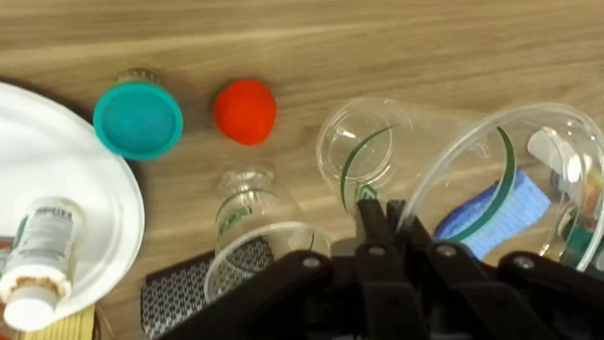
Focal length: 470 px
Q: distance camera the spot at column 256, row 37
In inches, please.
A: 12.8in from the camera.
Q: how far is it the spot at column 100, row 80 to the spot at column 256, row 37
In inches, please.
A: My estimate is 4.3in.
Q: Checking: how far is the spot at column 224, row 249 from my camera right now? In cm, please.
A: Approximately 29.9cm.
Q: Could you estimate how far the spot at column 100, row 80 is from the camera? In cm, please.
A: The camera is 31.1cm from the spot at column 100, row 80.
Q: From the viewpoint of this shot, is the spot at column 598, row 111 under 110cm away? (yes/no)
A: Yes.
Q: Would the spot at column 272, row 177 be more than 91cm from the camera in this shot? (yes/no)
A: No.
